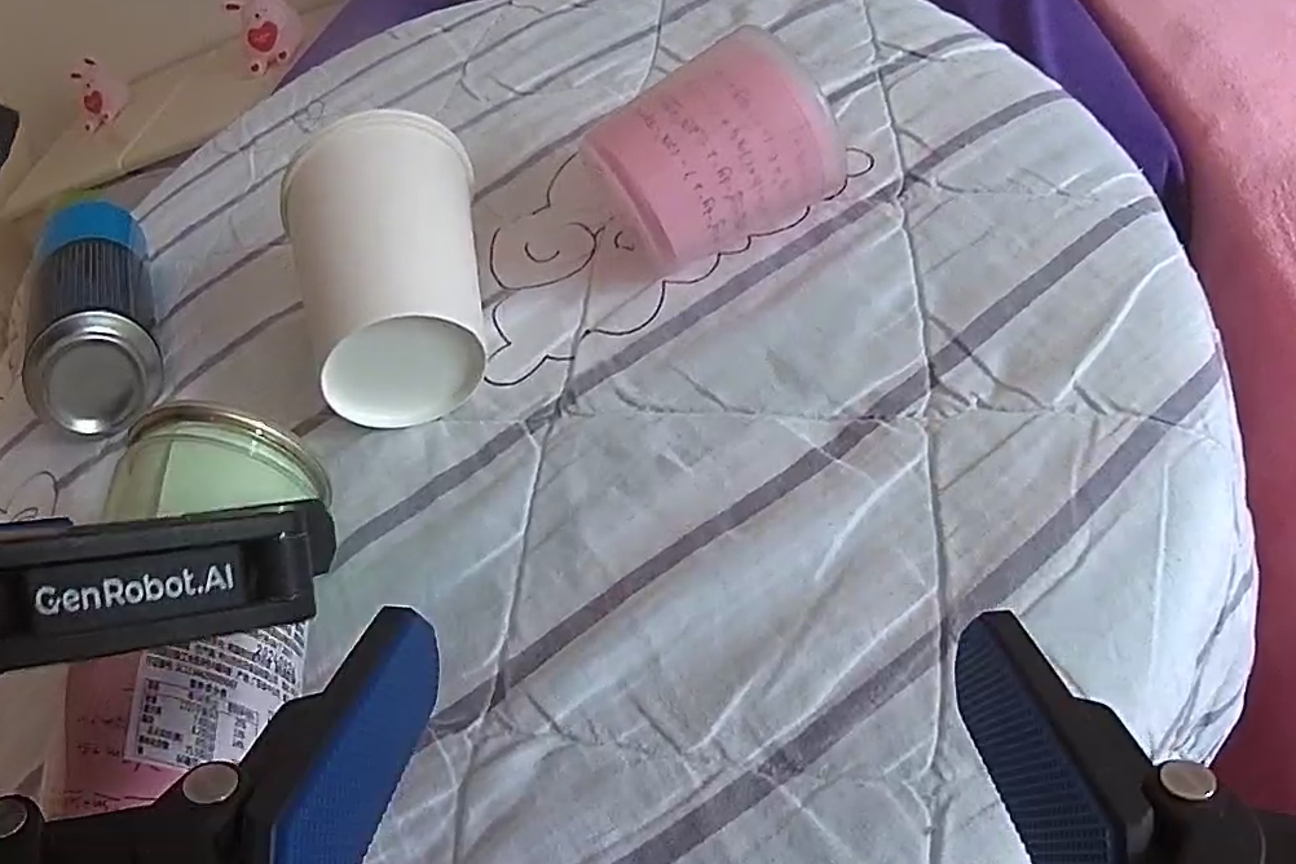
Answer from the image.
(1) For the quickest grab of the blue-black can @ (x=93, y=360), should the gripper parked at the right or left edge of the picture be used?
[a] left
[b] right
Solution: [a]
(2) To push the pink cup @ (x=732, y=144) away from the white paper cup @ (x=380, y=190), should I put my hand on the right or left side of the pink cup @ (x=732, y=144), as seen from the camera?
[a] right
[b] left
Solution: [b]
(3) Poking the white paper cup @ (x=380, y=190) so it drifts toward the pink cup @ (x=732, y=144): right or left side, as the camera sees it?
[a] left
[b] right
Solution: [a]
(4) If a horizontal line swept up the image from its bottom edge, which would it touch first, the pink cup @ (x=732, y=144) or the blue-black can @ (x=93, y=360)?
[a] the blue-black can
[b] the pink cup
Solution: [a]
